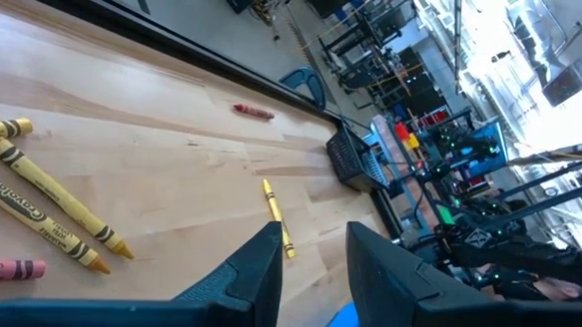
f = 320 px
If I put my fingers on the left side of the red crayon located at (241,108), from the camera's view, are they between the red crayon located at (241,108) and the yellow crayon located at (3,149)?
[A] no [B] yes
=> B
Splitting the picture with one vertical line so the red crayon located at (241,108) and the yellow crayon located at (3,149) land on different sides, which side gets the yellow crayon located at (3,149): right or left?
[A] right [B] left
=> B
Would the red crayon located at (241,108) need a longer hook than the yellow crayon located at (3,149) to pull it in to the camera?
[A] no [B] yes
=> B
